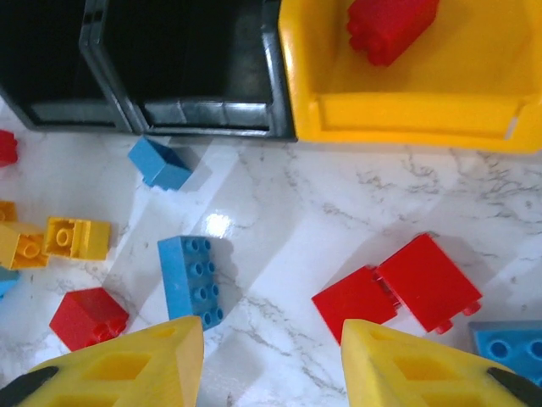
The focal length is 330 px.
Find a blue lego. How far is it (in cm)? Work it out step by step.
Location: (192, 278)
Opposite edges: (165, 287), (214, 279)
Span in pixels = √((214 - 165)² + (287 - 279)²) = 50 px
True span ≈ 3.4 cm
Distance from the camera = focal length × true span / span in pixels = 330 × 3.4 / 50 = 22.4 cm
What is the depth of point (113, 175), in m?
0.283
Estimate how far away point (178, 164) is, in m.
0.247
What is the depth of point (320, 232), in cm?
21.6
